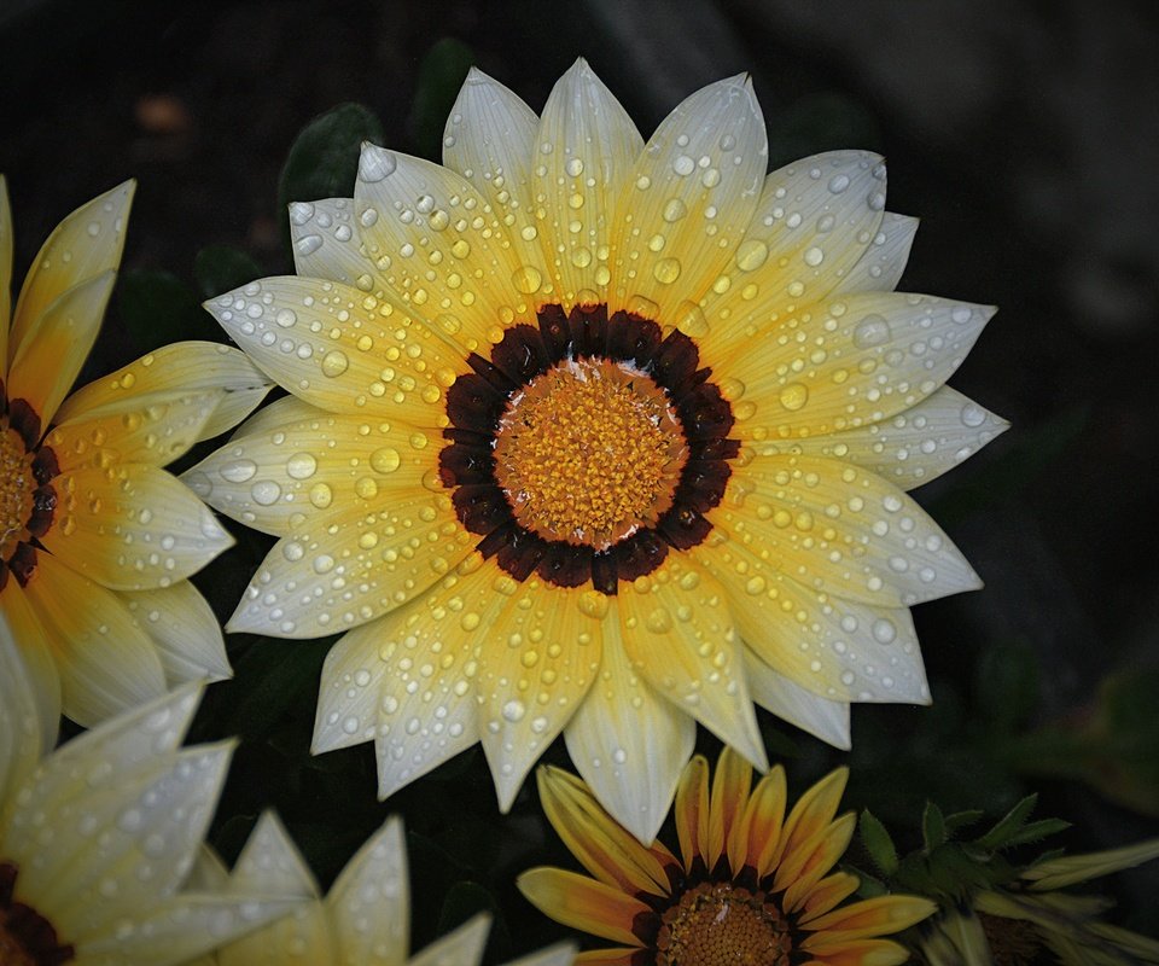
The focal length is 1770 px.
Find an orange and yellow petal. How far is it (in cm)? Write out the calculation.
Position in the image: (343, 349)
Edges: (213, 298), (444, 390)
Apparent size = √((444 − 213)² + (390 − 298)²) = 249 px
True size ≈ 2.4 cm
Distance = focal length × true size / apparent size = 1770 × 2.4 / 249 = 17.1 cm
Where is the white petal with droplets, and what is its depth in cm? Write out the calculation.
Position in the image: (629, 740)
Edges: (607, 622), (648, 842)
Apparent size = √((648 − 607)² + (842 − 622)²) = 224 px
True size ≈ 2.1 cm
Distance = focal length × true size / apparent size = 1770 × 2.1 / 224 = 16.6 cm
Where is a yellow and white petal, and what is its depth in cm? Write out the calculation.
Position in the image: (846, 362)
Edges: (731, 396), (994, 312)
Apparent size = √((994 − 731)² + (396 − 312)²) = 276 px
True size ≈ 2.7 cm
Distance = focal length × true size / apparent size = 1770 × 2.7 / 276 = 17.3 cm
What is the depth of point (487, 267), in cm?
17.9
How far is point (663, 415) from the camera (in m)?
0.190
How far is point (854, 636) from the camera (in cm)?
16.8
